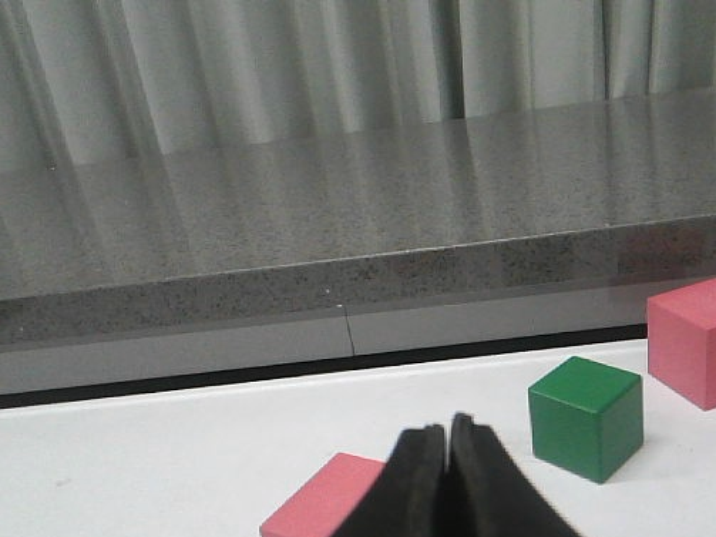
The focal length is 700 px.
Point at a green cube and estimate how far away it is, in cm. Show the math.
Position in the image: (588, 402)
Edges: (528, 400), (642, 435)
Apparent size = √((642 - 528)² + (435 - 400)²) = 119 px
Real size ≈ 7.2 cm
Depth = focal length · real size / apparent size = 700 · 7.2 / 119 = 42.4 cm
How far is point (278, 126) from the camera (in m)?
1.090
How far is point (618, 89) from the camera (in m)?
0.991
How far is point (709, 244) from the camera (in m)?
0.500
